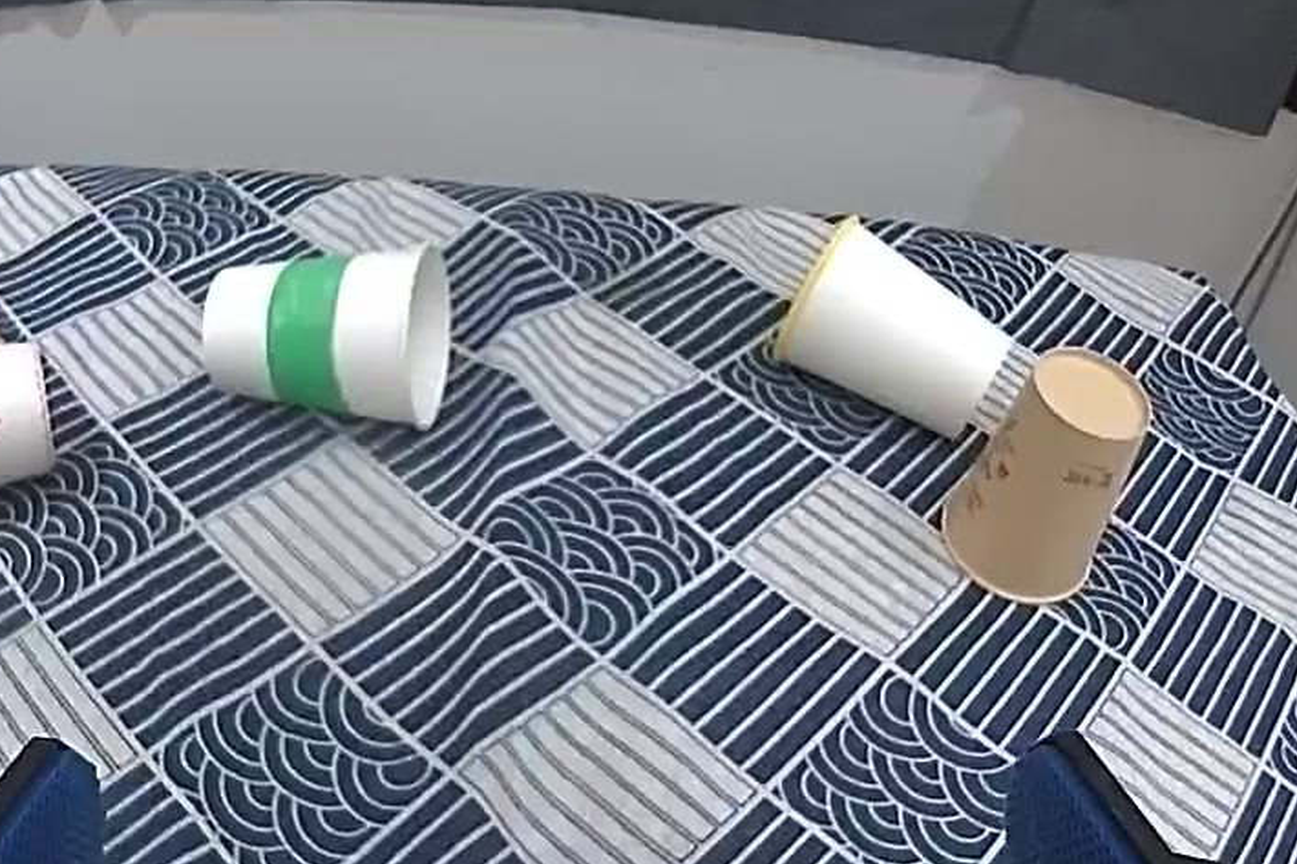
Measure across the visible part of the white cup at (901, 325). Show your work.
Real size ≈ 6.0 cm
Opposite edges: (863, 396), (929, 276)
Apparent size = sqrt((929 - 863)^2 + (396 - 276)^2) = 137 px
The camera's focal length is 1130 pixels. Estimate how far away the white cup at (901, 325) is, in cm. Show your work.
Distance from the camera = focal length * real size / apparent size = 1130 * 6.0 / 137 = 49.5 cm
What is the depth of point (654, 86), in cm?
78.8
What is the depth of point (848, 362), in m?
0.473
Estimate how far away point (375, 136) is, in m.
0.836
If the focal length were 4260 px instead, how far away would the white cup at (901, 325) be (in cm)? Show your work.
Distance from the camera = focal length * real size / apparent size = 4260 * 6.0 / 137 = 186.6 cm
